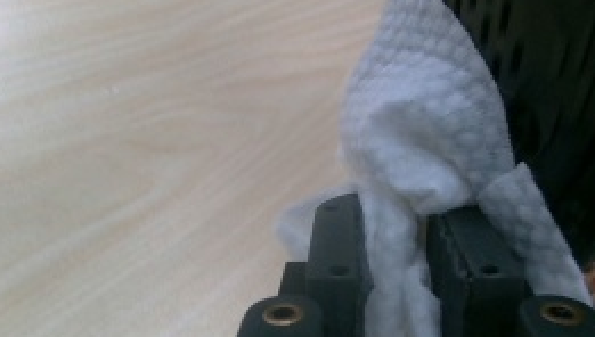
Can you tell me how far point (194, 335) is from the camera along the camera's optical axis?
0.476ft

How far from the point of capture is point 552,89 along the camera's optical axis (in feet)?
0.229

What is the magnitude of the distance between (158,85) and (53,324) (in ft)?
0.359

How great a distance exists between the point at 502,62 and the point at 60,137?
15.4cm

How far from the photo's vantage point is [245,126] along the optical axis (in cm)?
21.3

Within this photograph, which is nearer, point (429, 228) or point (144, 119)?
point (429, 228)

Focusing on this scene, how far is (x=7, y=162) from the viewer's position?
0.169 meters

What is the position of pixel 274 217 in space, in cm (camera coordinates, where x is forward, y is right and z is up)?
(18.4, -0.8, -1.8)

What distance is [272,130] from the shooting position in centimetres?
21.6

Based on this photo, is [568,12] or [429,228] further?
[429,228]

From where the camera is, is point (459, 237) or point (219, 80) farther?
point (219, 80)

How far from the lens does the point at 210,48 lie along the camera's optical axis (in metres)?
0.243

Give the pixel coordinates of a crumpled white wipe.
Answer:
[422, 124]

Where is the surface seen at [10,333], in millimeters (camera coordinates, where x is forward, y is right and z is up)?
(133, -74, -43)

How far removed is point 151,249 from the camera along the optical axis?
6.35 inches

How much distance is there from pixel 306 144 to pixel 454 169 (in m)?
0.128

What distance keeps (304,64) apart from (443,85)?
172mm

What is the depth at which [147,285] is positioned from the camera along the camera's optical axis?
0.499 feet
